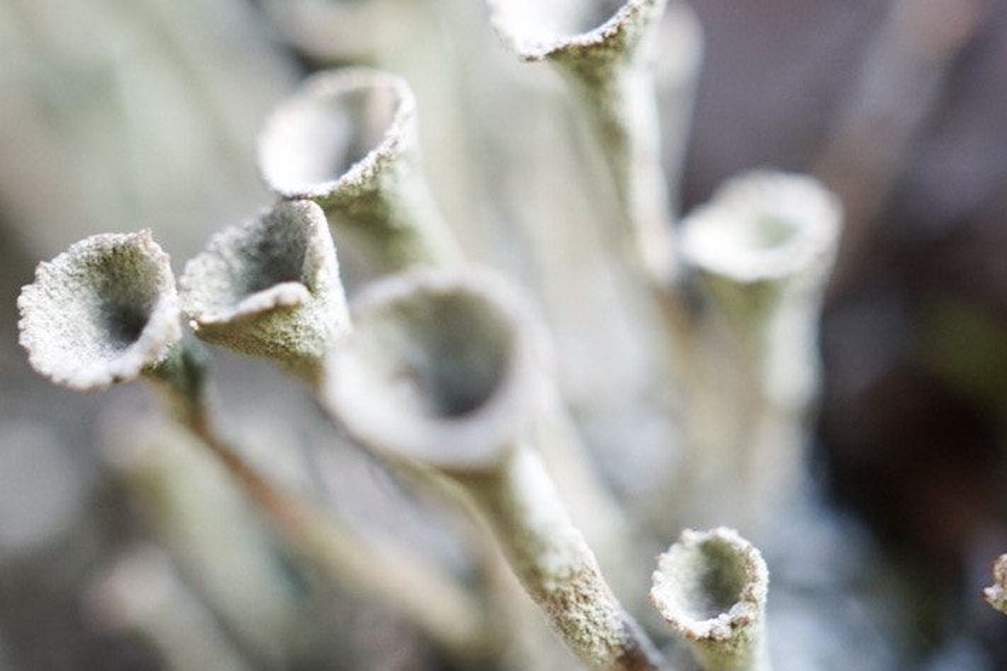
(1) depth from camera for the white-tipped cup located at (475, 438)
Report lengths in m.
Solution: 0.043 metres.
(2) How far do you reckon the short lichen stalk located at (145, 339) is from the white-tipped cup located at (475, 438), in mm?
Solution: 12 millimetres.
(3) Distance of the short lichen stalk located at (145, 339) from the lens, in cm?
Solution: 5.1 centimetres.
